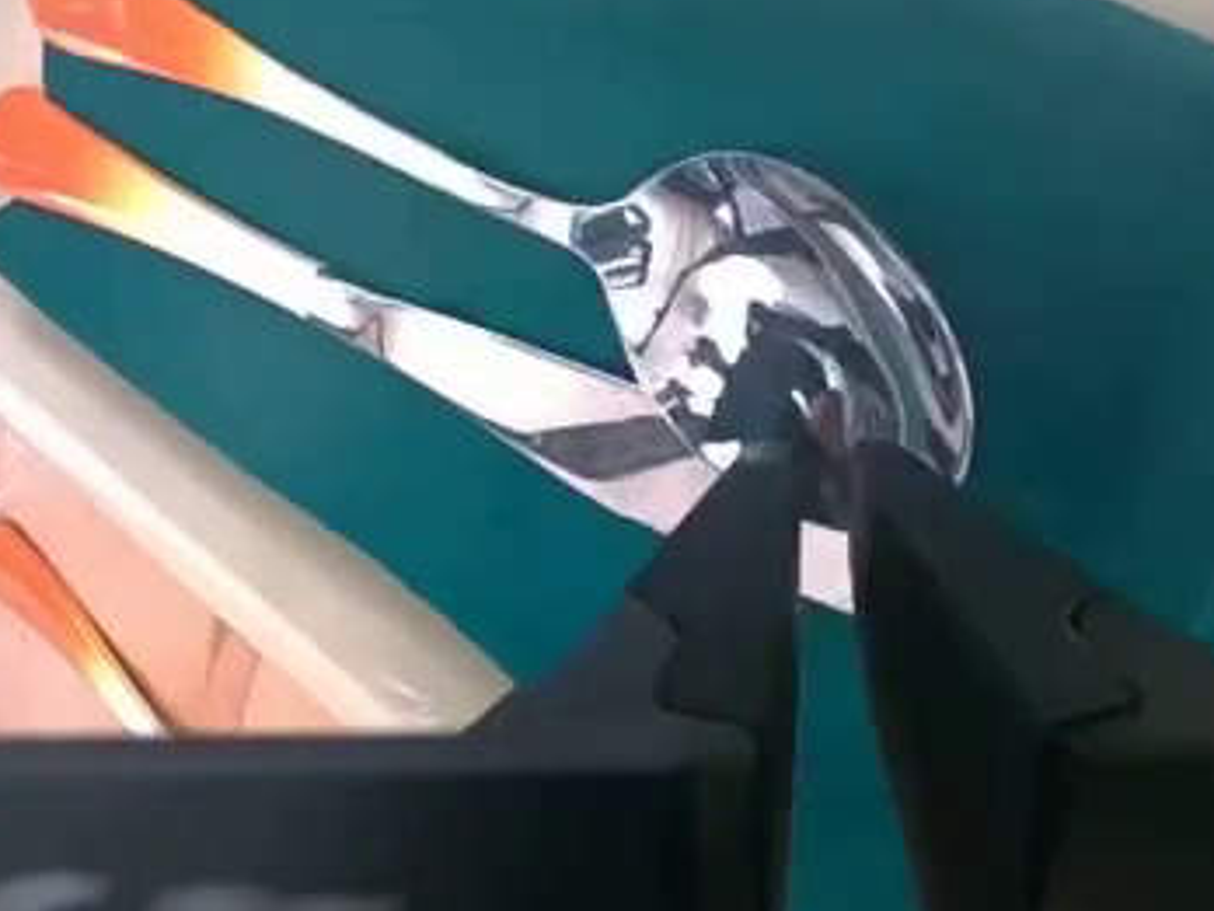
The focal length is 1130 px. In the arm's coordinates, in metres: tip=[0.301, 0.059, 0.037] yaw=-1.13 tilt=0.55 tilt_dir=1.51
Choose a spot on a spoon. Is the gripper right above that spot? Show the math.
Spoon: at (779, 322)
Spot straight below the gripper: (907, 445)
Offset right in the image ~ -0.018 m
Offset up in the image ~ 0.014 m
Image right, in the arm's axes = (cos(yaw), sin(yaw)) = (cos(-1.13), sin(-1.13)) = (0.427, -0.904)
Image up, in the arm's axes = (-sin(yaw), cos(yaw)) = (0.904, 0.427)
Move = offset right * image right + offset up * image up = -0.018 * (0.427, -0.904) + 0.014 * (0.904, 0.427) = (0.005, 0.022) m
Goal = tip + move = (0.301, 0.059) + (0.005, 0.022) = (0.306, 0.081) m
Distance to move = sqrt(0.005**2 + 0.022**2) = 0.023 m
Lined up (within 0.02 m)? 0.023 >= 0.02, so no
